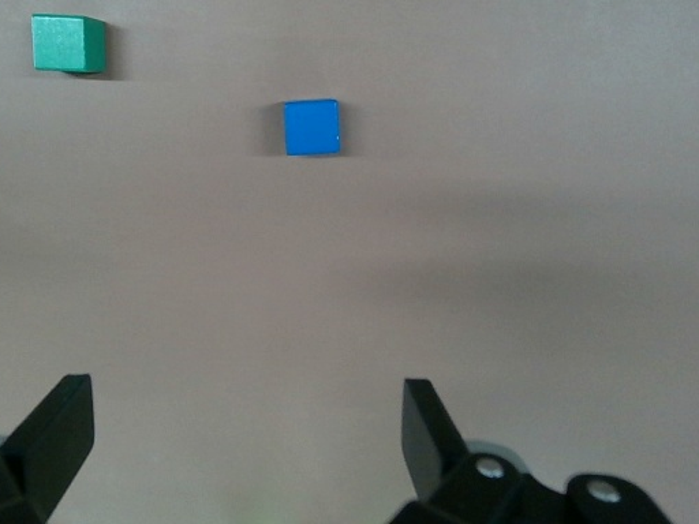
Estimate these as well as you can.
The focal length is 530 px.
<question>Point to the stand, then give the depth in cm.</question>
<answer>no stand in view</answer>
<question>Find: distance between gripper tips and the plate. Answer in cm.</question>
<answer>not found</answer>
